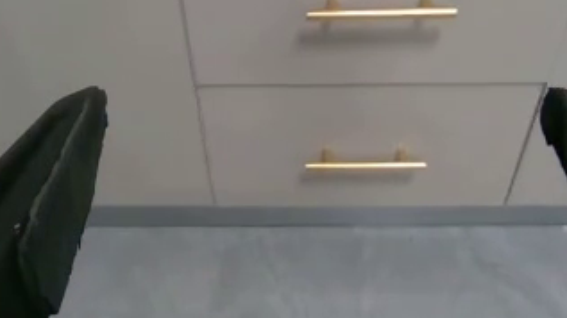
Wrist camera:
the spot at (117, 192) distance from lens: 0.850 metres
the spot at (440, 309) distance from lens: 0.800 metres
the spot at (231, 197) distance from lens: 0.854 metres
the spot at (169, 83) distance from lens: 0.704 metres
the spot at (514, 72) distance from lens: 0.692 metres
